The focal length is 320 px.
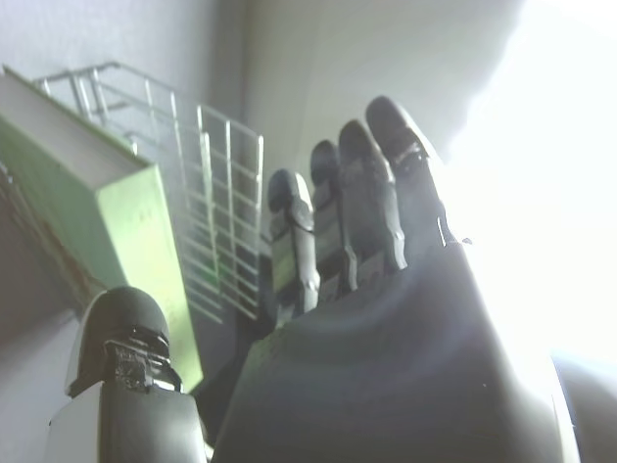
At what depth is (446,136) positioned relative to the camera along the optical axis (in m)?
0.351

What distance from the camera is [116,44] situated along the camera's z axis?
0.845ft

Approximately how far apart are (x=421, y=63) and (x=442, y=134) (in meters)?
0.078

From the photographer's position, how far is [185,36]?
0.306 metres

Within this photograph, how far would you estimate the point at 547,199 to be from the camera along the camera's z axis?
35.7cm

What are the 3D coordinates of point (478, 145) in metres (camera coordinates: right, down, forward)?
(0.189, -0.096, 0.346)

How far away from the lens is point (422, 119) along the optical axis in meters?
0.351

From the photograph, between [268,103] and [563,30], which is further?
[268,103]

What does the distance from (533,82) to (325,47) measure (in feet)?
0.714

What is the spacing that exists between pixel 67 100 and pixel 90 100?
0.017 metres

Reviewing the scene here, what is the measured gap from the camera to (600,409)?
0.544 metres

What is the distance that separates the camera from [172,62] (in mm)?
308

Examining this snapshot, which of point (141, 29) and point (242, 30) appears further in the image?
point (242, 30)

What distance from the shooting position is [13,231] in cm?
25.6

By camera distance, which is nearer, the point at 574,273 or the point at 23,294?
the point at 23,294

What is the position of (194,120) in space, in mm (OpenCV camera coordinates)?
(-124, -121, 358)

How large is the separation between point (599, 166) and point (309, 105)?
12.99 inches

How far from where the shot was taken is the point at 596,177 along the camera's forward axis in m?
0.325

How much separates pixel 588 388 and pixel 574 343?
0.446 ft

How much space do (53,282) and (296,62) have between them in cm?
33.9

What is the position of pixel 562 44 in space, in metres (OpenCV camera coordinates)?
(0.233, -0.173, 0.277)
